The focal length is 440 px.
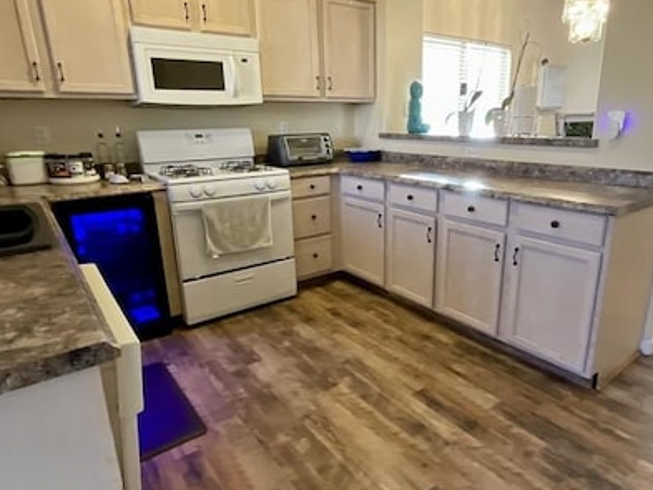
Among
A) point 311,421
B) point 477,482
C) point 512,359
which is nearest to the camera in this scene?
point 477,482

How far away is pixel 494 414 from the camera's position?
6.26 ft

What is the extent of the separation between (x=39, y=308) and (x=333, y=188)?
8.34 ft

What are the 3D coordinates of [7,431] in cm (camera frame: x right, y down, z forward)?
(-48, 28, 72)

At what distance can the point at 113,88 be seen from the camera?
8.88 ft

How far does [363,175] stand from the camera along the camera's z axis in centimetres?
302

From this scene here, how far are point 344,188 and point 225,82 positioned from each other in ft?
3.50

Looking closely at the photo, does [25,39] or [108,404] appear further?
[25,39]

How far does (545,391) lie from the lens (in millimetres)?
2037

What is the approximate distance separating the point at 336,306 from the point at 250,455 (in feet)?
4.61

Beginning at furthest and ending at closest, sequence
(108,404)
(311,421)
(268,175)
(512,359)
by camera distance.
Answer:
(268,175) → (512,359) → (311,421) → (108,404)

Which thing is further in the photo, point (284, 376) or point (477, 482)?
point (284, 376)

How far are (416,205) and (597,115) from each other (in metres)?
1.07

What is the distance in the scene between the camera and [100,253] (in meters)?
2.54

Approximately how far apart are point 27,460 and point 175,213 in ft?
6.61

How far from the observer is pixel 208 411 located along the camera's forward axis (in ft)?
6.74

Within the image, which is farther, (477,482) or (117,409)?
(477,482)

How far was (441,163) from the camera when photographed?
3167 millimetres

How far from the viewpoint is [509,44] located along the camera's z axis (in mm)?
5194

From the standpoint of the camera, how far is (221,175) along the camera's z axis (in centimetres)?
282

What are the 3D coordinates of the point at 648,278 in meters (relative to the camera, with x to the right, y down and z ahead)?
(1.65, 0.17, 2.12)

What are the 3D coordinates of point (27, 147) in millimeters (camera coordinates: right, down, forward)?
(-1766, -587, 2830)

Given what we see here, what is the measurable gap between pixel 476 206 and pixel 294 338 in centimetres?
129
